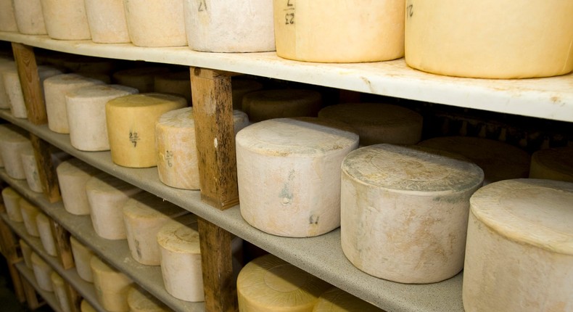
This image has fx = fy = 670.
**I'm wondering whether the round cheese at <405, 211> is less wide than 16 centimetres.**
No

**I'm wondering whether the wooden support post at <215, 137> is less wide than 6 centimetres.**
No

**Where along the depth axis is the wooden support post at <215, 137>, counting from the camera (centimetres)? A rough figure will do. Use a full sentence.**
Relative to the camera, the wooden support post at <215, 137> sits at a depth of 185 centimetres.

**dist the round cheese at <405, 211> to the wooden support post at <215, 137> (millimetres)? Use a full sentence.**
The straight-line distance between the round cheese at <405, 211> and the wooden support post at <215, 137> is 616 millimetres.

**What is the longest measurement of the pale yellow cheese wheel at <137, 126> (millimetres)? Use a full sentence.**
Taking its longest dimension, the pale yellow cheese wheel at <137, 126> measures about 271 millimetres.

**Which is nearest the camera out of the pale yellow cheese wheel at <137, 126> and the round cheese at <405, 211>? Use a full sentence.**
When the pale yellow cheese wheel at <137, 126> and the round cheese at <405, 211> are compared by distance to the camera, the closer is the round cheese.

